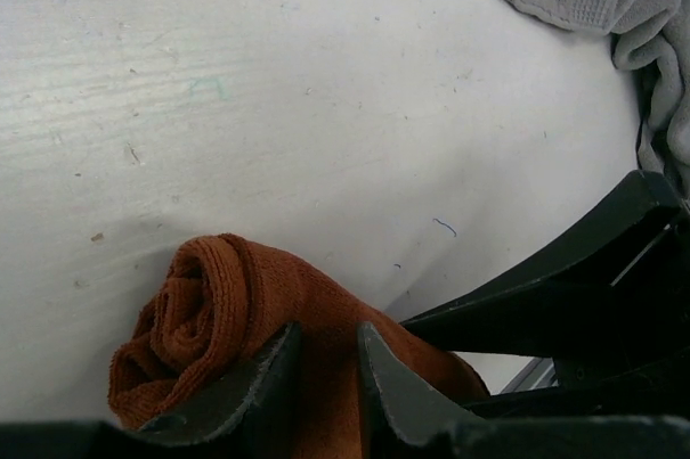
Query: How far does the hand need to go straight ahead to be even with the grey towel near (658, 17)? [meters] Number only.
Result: 0.288
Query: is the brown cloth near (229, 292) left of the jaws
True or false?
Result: true
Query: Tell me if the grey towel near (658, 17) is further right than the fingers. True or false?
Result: true
